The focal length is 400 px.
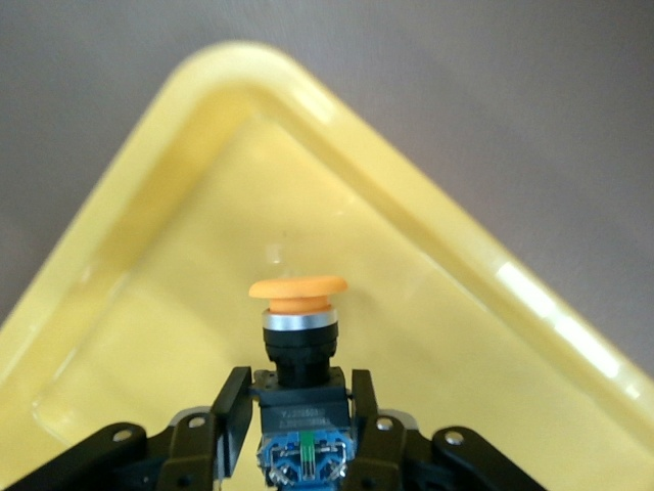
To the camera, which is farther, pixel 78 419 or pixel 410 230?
pixel 78 419

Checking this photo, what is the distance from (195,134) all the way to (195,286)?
76 millimetres

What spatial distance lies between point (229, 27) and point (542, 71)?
137mm

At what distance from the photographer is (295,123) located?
0.166 metres

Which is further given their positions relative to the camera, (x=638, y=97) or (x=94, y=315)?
(x=94, y=315)

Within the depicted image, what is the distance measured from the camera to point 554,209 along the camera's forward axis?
179mm

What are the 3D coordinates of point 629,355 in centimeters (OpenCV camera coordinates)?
(14.7, 5.3, 19.1)

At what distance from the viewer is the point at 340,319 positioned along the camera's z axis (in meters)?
0.197

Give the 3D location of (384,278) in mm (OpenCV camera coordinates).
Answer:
(27, 15, 191)

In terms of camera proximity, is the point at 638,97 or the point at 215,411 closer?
the point at 215,411

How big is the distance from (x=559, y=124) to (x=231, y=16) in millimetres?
151

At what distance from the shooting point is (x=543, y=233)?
18.2cm

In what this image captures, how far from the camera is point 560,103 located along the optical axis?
17.0 cm

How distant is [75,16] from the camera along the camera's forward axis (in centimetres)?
17.8

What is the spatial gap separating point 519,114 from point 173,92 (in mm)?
146

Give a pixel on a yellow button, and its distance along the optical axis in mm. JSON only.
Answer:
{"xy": [298, 307], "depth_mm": 156}

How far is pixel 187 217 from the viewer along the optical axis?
0.629 feet

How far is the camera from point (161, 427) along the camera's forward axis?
0.219 m
